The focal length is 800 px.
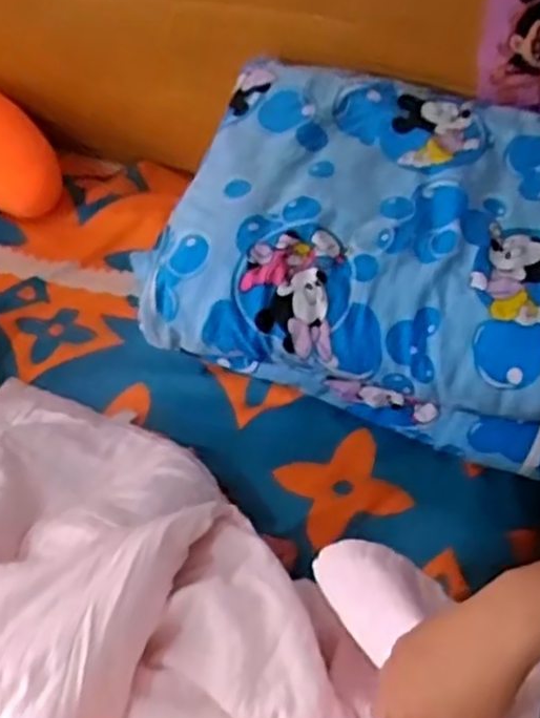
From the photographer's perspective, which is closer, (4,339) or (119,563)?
(119,563)

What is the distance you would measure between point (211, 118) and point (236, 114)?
0.361 meters

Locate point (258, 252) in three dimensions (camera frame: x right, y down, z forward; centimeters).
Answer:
(-1.1, -11.7, 90.4)

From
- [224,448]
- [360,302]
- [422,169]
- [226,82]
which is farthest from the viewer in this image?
[226,82]

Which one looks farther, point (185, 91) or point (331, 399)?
point (185, 91)

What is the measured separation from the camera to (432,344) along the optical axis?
2.855ft

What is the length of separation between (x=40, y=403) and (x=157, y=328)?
25.0 cm

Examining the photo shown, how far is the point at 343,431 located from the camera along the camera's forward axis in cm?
109.1

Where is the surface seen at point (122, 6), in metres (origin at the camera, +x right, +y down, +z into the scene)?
(-0.210, -0.509, 1.225)

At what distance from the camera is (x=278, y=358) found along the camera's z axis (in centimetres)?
93.6

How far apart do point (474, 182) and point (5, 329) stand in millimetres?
680

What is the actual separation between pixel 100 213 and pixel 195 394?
1.282 feet

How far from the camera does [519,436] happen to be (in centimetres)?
94.9

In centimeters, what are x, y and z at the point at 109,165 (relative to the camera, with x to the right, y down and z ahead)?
(-28.4, -34.6, 149.9)

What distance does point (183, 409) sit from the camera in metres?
1.110

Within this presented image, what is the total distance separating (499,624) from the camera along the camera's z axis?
43.6cm

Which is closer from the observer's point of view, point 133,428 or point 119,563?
point 119,563

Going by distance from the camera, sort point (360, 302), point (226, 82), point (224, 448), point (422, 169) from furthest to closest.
point (226, 82), point (224, 448), point (422, 169), point (360, 302)

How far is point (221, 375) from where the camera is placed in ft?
3.647

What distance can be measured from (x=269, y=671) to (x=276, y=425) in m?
0.481

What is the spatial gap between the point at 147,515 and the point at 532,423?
1.521ft

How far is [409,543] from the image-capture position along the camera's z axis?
0.958 metres

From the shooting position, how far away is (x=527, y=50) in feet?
3.439
